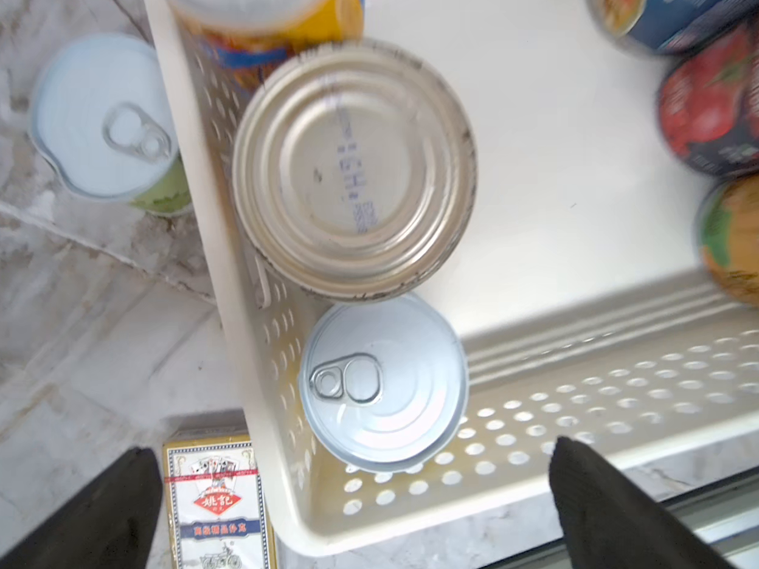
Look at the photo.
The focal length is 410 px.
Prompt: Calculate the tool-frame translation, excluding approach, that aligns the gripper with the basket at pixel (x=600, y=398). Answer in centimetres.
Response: Right 12.0 centimetres, down 7.0 centimetres

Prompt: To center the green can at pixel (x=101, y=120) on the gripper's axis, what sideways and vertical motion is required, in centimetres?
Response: Left 12.0 centimetres, up 4.5 centimetres

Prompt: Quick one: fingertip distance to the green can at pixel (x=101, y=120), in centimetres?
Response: About 18.5 centimetres

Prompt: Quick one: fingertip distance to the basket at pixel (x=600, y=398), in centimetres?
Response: About 16.2 centimetres

